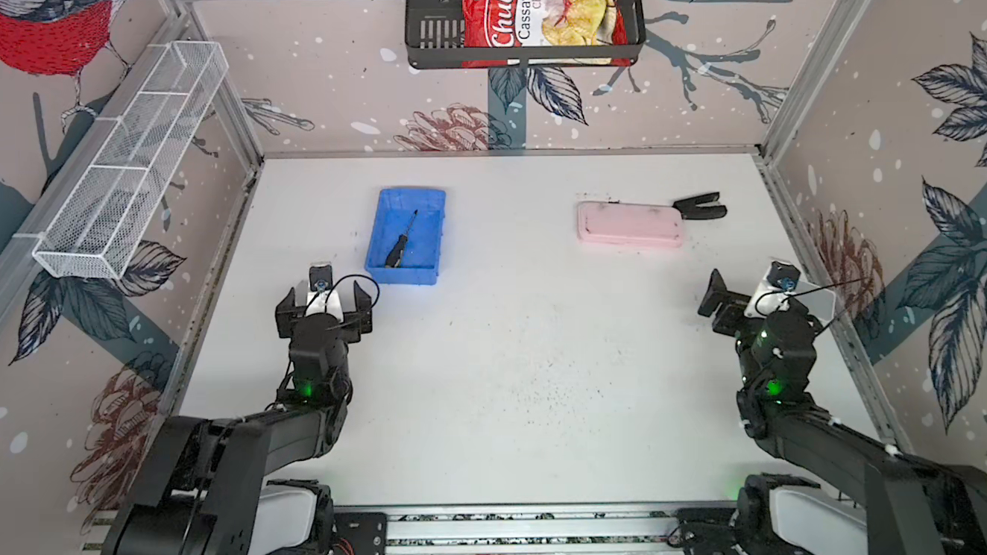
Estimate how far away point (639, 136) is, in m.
1.253
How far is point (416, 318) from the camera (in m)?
0.971
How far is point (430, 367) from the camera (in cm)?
91.8
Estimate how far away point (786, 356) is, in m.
0.647
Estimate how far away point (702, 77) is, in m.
1.139
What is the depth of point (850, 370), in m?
0.924
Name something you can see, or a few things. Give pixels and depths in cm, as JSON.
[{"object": "white wire mesh shelf", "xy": [136, 147], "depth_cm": 81.4}, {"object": "red cassava chips bag", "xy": [513, 0], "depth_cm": 88.6}]
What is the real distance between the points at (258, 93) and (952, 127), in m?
1.215
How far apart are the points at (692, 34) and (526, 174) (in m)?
0.451
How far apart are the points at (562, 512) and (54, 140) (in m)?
0.868
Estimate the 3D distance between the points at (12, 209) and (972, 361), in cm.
128.2
